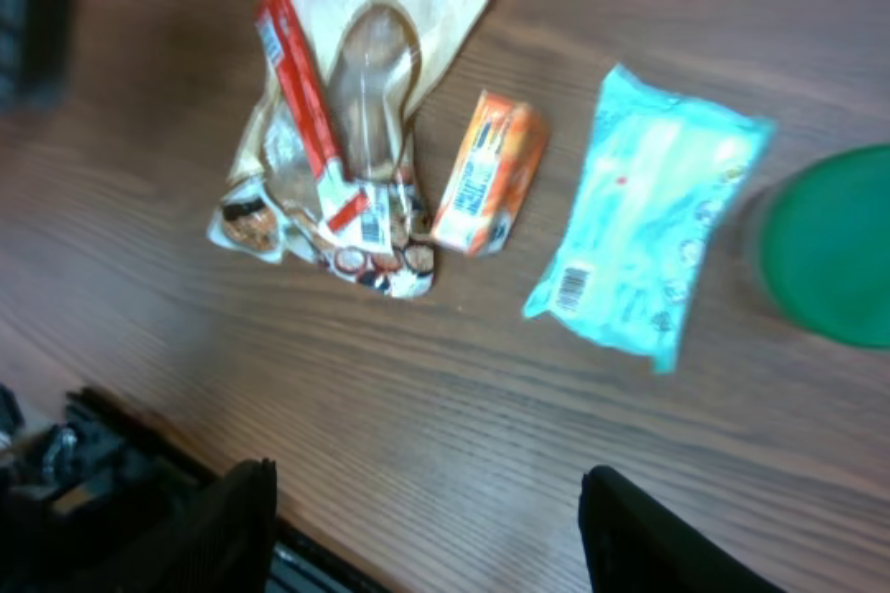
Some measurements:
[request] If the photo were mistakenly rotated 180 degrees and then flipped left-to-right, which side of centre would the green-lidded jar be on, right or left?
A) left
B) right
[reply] B
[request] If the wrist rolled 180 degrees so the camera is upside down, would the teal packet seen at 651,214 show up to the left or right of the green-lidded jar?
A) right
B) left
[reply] A
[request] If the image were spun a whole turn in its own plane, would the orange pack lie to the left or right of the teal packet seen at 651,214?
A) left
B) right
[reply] A
